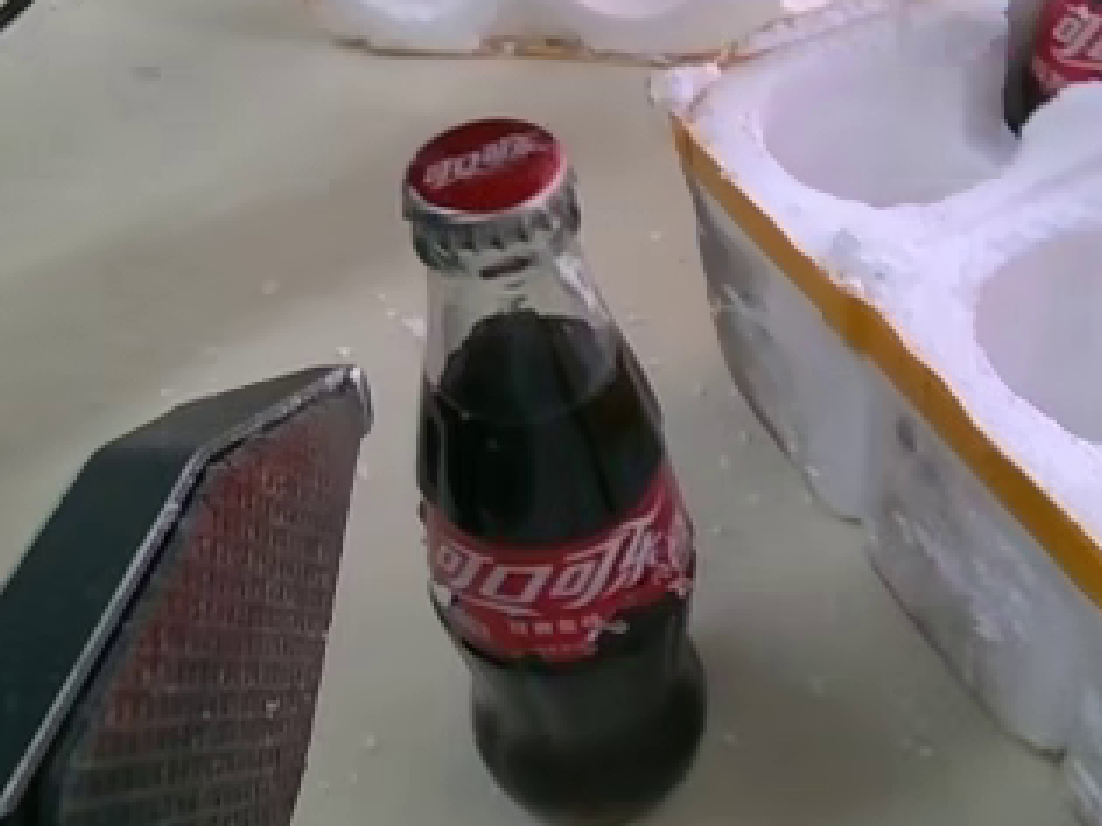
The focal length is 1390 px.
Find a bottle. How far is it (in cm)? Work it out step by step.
Pixel: (561, 537)
Edge pixels: (423, 487), (666, 460)
Size in the image = √((666 - 423)² + (487 - 460)²) = 244 px
Physical size ≈ 4.7 cm
Depth = focal length · physical size / size in the image = 1390 · 4.7 / 244 = 26.8 cm
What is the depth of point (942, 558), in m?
0.31
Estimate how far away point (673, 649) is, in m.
0.29
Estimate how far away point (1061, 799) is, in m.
0.32
